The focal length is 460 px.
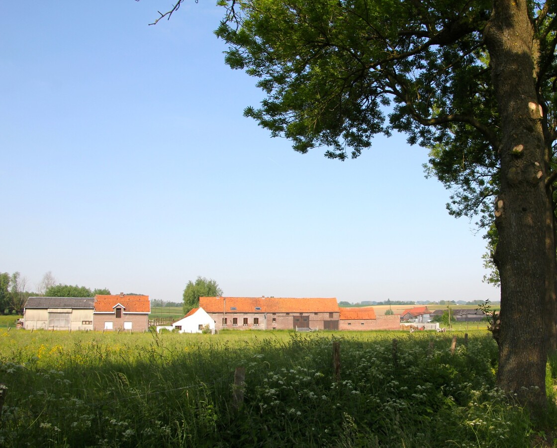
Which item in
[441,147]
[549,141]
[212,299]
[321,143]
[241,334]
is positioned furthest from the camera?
[212,299]

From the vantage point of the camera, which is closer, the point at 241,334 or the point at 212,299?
the point at 241,334

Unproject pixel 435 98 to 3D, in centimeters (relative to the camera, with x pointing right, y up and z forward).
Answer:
(440, 352, 1286)

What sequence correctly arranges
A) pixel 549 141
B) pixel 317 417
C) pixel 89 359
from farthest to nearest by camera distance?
pixel 549 141 → pixel 89 359 → pixel 317 417

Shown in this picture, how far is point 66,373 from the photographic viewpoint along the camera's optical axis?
761 centimetres

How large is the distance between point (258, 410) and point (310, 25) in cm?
700

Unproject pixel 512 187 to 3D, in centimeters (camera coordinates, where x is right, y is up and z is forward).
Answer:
(406, 63, 795)

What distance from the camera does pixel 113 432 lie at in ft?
17.6

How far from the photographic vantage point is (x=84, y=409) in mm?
5527

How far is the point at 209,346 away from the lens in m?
11.2

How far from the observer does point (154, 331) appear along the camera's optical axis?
956 centimetres

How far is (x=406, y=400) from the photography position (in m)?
7.14

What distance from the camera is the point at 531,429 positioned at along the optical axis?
6.37m

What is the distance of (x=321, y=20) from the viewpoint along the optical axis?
8.88 m

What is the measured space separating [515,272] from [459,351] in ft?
13.7

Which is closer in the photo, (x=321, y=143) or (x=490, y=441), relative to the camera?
(x=490, y=441)

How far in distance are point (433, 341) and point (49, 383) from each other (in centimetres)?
1217

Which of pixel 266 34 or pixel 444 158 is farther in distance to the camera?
pixel 444 158

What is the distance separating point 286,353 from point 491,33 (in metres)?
7.34

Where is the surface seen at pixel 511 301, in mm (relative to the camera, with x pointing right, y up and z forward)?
(3903, -1304, 7680)

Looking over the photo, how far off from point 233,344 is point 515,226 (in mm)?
8902

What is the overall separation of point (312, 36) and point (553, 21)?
22.9ft

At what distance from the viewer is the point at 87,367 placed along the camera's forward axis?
26.9 feet
